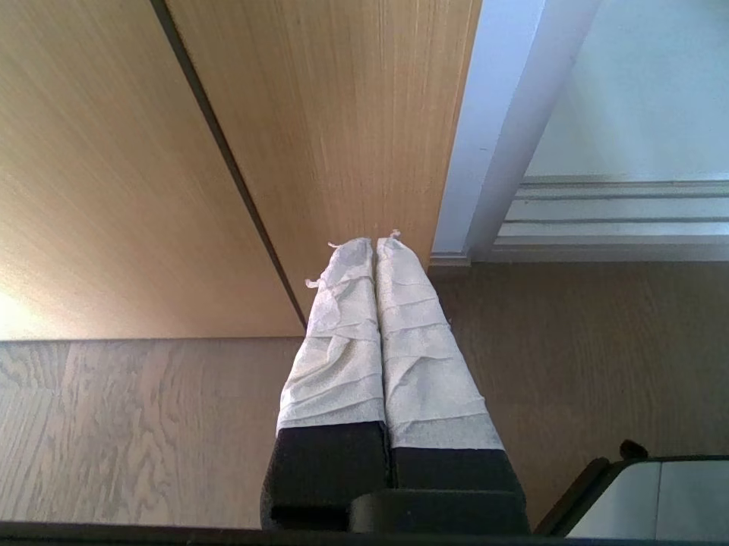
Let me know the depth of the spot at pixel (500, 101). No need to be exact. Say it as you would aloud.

four hundred sixty-four millimetres

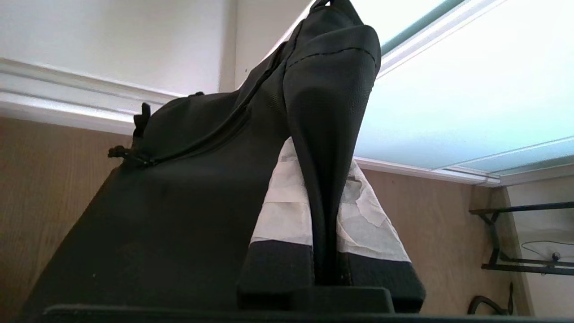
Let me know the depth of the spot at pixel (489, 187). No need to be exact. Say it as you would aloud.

one thousand four hundred thirty-seven millimetres

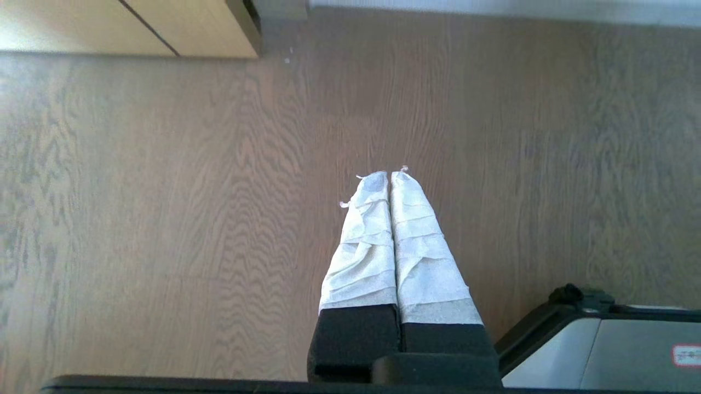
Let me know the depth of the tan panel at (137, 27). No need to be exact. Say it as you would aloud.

five hundred eighty-six millimetres

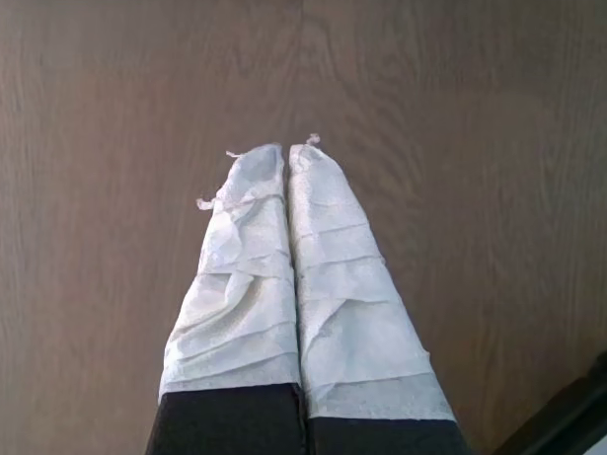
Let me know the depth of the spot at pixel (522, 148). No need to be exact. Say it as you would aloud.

six hundred seventy-one millimetres

